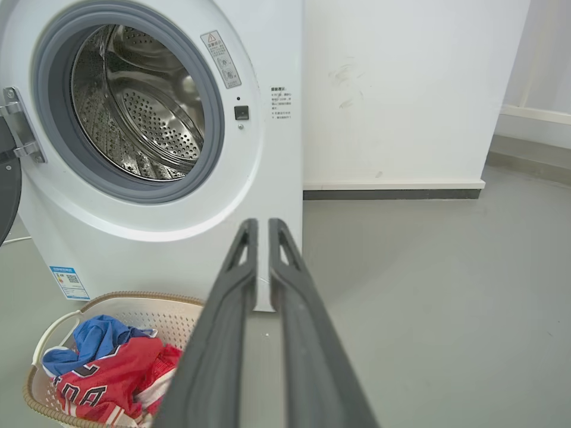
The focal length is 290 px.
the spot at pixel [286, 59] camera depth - 40.6 centimeters.
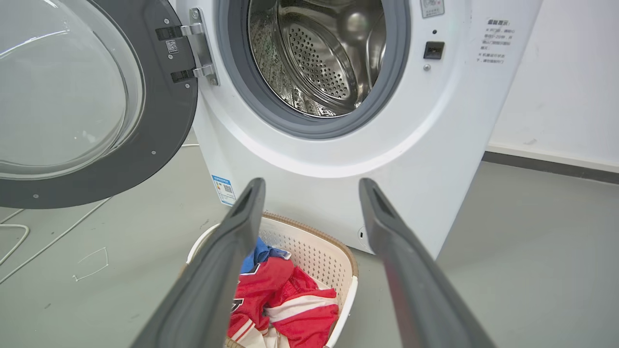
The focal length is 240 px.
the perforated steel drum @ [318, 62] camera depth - 76.2 centimeters.
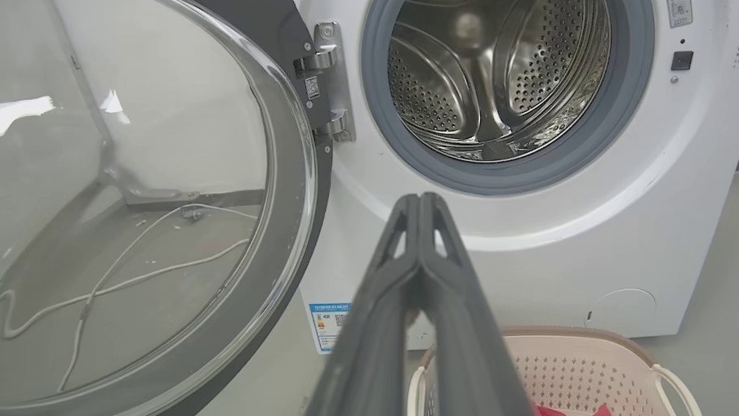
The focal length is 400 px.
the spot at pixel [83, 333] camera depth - 31.8 centimeters.
